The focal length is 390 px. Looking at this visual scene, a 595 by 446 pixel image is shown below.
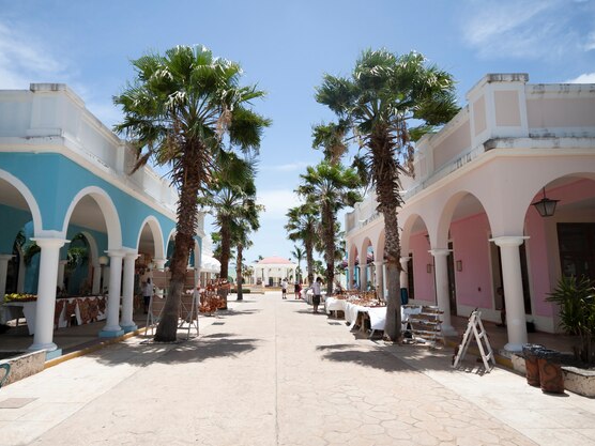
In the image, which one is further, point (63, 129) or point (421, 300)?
point (421, 300)

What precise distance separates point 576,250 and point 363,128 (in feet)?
23.5

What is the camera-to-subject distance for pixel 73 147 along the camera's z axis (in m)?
8.25

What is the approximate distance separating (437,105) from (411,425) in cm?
895

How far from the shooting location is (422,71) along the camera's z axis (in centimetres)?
1019

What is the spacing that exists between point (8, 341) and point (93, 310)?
4774mm

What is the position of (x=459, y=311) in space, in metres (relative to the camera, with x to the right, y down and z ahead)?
(6.64, 3.65, 16.46)

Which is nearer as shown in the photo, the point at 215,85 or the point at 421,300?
the point at 215,85

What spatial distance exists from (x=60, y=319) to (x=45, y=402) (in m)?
7.97

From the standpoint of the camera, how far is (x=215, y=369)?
7.49m

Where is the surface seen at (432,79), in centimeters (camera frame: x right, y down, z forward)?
(337, -358, 998)

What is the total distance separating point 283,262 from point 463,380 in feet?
205

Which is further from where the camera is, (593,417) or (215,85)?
(215,85)

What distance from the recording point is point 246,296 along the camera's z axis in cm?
3943

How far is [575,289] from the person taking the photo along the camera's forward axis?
22.6ft

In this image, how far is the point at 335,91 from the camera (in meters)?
11.0

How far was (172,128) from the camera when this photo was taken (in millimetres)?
10642

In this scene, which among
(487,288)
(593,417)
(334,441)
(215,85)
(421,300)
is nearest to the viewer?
(334,441)

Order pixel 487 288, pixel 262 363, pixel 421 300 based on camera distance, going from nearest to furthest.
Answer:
pixel 262 363 → pixel 487 288 → pixel 421 300

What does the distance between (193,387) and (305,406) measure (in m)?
2.00

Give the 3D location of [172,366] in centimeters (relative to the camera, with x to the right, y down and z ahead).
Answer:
(-249, 286, 777)

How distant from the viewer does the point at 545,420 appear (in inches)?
192

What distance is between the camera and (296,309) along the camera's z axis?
22296 millimetres
